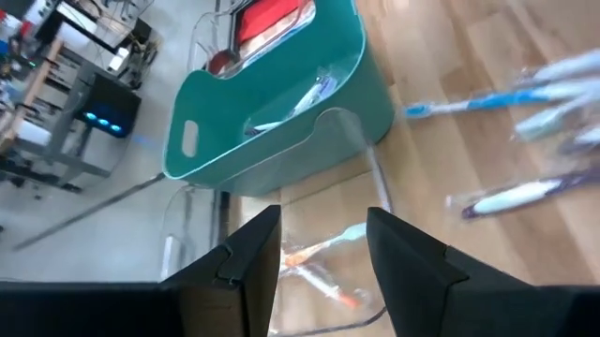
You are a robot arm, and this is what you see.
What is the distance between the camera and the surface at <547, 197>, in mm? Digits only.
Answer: 234
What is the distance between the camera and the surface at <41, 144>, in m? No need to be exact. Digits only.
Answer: 2.75
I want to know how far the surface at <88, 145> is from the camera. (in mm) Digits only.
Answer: 3526
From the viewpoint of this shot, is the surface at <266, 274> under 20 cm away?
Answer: Yep.
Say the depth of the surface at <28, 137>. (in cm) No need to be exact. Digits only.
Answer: 268
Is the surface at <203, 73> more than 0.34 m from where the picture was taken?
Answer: Yep.
